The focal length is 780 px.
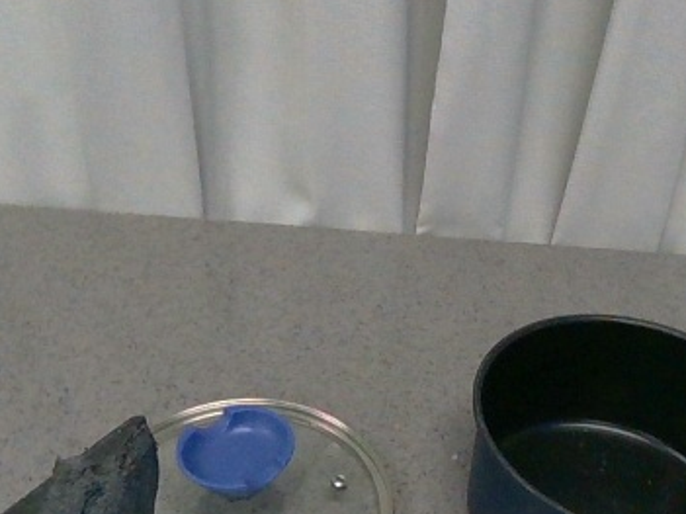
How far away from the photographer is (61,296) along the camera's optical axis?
62.7 cm

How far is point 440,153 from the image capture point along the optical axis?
26.30 inches

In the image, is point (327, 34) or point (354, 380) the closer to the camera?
point (354, 380)

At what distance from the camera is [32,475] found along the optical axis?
46.2 cm

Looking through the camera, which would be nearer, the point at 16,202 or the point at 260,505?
the point at 260,505

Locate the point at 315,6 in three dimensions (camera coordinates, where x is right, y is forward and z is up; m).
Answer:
(-0.020, 0.624, 0.194)

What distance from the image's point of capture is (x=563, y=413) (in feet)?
1.591

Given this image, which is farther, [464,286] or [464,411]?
[464,286]

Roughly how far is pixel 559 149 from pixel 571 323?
263 mm

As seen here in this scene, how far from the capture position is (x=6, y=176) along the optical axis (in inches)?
29.38

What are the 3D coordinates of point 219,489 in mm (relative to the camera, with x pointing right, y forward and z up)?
(-60, 384, -115)

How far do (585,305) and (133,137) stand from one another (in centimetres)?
41.7

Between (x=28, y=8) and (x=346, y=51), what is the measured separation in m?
0.260

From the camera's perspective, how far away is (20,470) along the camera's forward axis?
0.467m

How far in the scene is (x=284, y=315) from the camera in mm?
610

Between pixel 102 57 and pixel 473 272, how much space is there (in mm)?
360

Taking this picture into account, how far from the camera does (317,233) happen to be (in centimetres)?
72.2

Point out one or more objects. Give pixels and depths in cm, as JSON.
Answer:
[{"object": "pot", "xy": [640, 466], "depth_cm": 45.9}]
